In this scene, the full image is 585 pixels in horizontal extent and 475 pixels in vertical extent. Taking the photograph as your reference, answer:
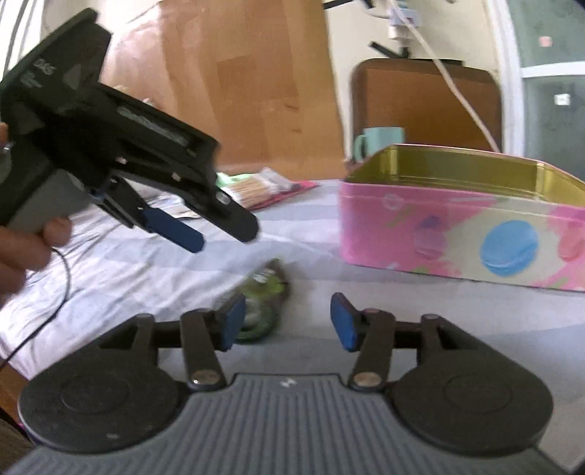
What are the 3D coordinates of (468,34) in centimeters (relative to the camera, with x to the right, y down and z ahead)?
(42.1, -46.9, 39.7)

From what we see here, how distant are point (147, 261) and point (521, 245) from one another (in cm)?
35.0

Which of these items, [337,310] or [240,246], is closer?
[337,310]

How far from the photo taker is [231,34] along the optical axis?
1.663 ft

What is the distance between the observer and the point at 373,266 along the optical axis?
0.218 m

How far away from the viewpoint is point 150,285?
23.0 cm

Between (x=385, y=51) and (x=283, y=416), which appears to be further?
(x=385, y=51)

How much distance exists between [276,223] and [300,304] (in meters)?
0.157

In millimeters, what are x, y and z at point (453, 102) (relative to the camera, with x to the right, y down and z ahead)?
(359, -289, 460)

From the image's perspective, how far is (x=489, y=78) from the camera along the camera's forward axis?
0.417 metres

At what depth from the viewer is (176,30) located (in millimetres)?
512

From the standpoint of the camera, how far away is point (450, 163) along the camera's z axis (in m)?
0.406

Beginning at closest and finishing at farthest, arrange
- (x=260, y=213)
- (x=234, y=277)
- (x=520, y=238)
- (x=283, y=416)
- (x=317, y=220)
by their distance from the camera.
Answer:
(x=283, y=416), (x=520, y=238), (x=234, y=277), (x=317, y=220), (x=260, y=213)

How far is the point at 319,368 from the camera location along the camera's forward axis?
0.137 meters

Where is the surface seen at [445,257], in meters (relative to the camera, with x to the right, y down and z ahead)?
(0.120, 0.017, 0.183)

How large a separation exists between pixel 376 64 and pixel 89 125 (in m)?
0.568

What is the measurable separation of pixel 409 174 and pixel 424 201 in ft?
1.034

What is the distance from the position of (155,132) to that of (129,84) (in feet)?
2.493

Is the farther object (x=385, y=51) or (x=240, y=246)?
(x=385, y=51)

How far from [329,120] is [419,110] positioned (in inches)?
8.01

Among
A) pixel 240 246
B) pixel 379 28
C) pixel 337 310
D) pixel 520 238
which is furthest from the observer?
pixel 379 28

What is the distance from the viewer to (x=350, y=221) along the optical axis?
212mm

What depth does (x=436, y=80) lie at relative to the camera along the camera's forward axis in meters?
0.451
